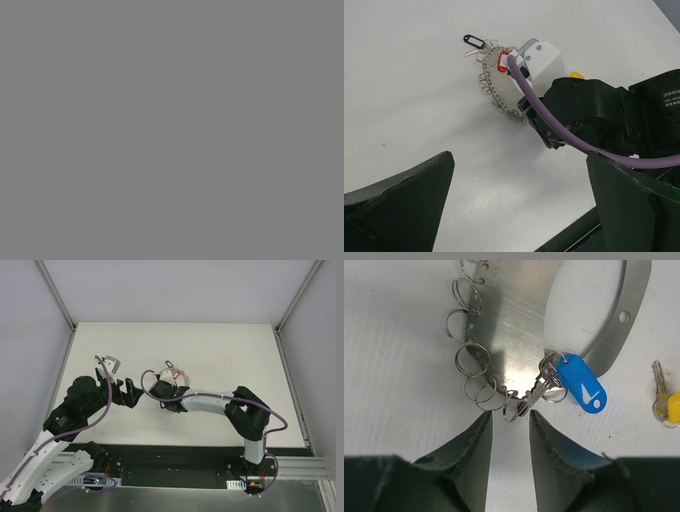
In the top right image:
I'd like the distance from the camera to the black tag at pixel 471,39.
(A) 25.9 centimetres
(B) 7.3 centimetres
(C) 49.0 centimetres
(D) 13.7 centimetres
(C)
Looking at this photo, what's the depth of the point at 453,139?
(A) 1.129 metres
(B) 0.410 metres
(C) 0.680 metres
(B)
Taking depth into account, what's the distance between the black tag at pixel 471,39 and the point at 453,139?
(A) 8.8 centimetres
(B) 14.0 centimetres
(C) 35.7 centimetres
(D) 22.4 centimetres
(D)
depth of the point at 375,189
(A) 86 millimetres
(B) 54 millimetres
(A)
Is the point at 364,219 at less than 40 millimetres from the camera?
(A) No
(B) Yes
(A)
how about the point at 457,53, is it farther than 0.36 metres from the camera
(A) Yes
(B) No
(A)
